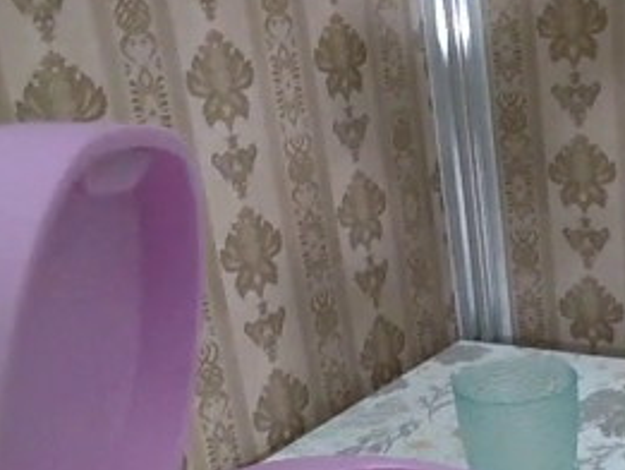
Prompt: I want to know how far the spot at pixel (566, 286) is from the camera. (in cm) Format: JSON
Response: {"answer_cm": 91.6}

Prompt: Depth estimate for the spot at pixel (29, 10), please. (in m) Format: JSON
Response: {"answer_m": 0.608}

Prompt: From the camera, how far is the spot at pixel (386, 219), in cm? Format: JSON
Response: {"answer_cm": 87.9}

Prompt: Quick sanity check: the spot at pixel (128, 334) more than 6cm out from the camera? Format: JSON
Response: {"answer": true}

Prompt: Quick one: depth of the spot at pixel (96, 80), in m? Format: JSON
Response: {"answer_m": 0.644}

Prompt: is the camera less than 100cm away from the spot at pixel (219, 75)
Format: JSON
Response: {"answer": true}

